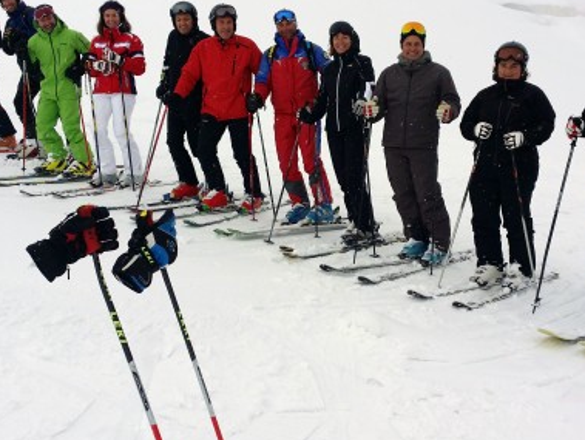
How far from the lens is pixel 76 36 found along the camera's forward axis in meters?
8.08

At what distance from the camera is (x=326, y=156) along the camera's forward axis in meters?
11.3

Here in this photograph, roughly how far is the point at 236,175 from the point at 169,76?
2.55 meters

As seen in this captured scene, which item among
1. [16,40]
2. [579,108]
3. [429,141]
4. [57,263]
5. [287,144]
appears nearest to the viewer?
[57,263]

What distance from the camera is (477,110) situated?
5565 millimetres

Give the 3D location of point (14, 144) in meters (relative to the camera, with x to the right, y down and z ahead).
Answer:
(-4.43, -1.21, 10.05)

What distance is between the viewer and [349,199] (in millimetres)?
6962

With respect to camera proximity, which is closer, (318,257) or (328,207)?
(318,257)

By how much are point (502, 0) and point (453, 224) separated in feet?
54.2

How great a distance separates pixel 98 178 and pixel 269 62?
2.83m

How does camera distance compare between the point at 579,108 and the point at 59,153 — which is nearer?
the point at 59,153

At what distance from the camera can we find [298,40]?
6906mm

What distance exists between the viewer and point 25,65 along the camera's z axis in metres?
8.99

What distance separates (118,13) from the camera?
764 cm

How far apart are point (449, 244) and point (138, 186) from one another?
14.6 feet

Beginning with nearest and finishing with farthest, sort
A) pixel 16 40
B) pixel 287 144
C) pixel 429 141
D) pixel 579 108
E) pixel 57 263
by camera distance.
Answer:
pixel 57 263
pixel 429 141
pixel 287 144
pixel 16 40
pixel 579 108

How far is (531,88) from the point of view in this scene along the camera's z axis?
5.33 meters

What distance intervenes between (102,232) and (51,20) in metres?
6.34

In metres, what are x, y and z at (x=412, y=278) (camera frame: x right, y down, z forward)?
(1.10, 0.53, 5.65)

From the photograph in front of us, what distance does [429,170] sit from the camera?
5913 mm

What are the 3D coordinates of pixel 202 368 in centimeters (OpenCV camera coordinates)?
(-55, 91, 385)

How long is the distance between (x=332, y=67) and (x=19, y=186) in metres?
4.26

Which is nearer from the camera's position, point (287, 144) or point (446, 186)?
point (287, 144)
